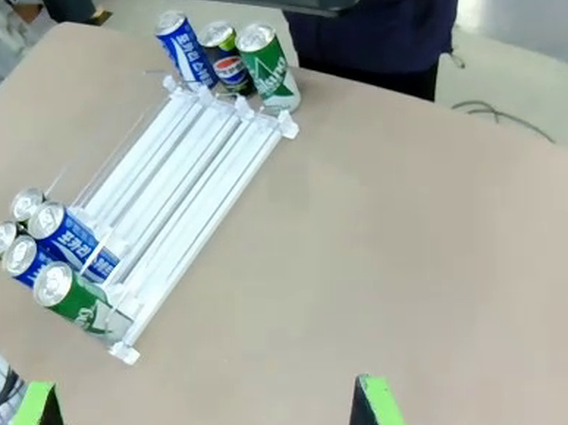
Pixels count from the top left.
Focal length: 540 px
The green can at x=66, y=293 has a depth from the camera of 54.3 cm.
To fit around the green can at x=66, y=293, the fingers should spread 4.6 cm.
